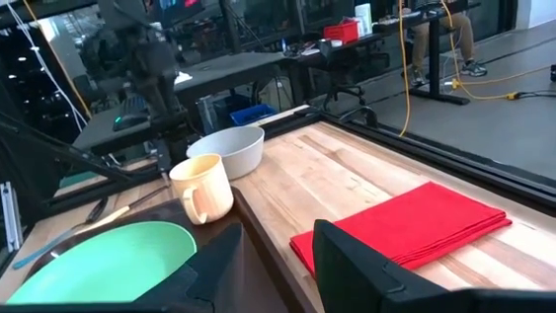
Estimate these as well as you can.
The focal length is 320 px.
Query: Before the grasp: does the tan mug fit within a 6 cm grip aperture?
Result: No
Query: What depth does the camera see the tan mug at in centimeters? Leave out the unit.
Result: 47.5
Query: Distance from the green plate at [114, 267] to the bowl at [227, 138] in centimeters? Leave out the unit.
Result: 37.9
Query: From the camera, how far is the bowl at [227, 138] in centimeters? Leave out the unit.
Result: 73.9
